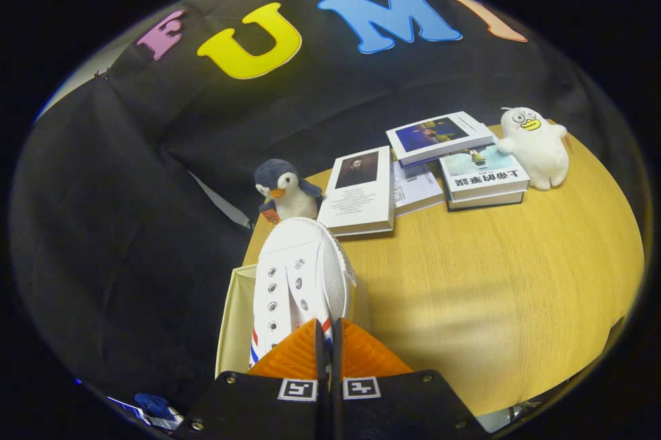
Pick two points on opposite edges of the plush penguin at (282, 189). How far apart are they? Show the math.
Actual size ≈ 15.2 cm
Edge pixels: (257, 189), (321, 189)
Size in the image = 321 − 257 = 64 px
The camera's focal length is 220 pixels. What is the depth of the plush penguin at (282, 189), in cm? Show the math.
Depth = focal length × actual size ÷ size in the image = 220 × 15.2 ÷ 64 = 52.2 cm
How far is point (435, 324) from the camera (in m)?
0.310
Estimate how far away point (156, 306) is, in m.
0.623
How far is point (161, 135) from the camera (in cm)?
68.6
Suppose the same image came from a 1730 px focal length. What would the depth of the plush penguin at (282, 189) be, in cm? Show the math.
Depth = focal length × actual size ÷ size in the image = 1730 × 15.2 ÷ 64 = 410.9 cm
